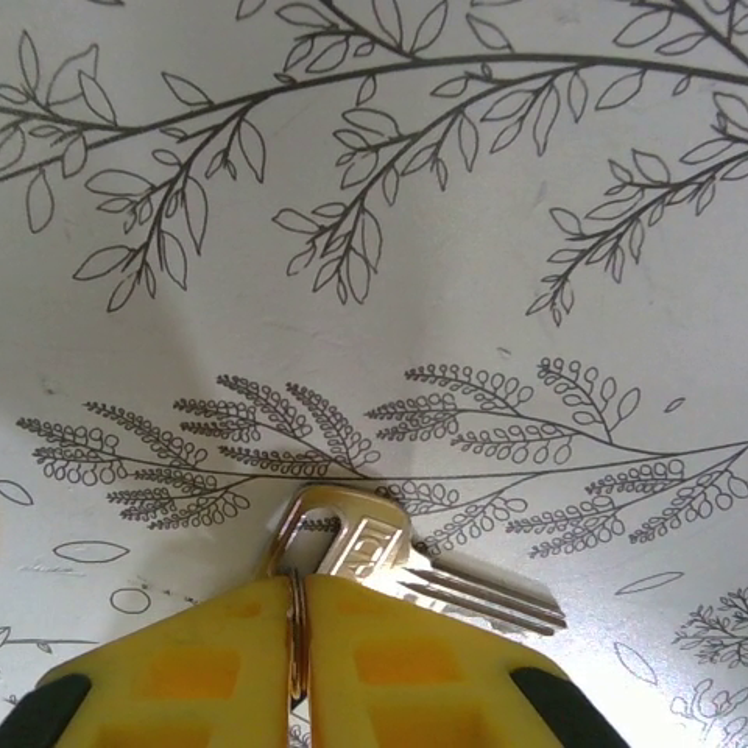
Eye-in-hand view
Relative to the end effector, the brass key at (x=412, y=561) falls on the right.
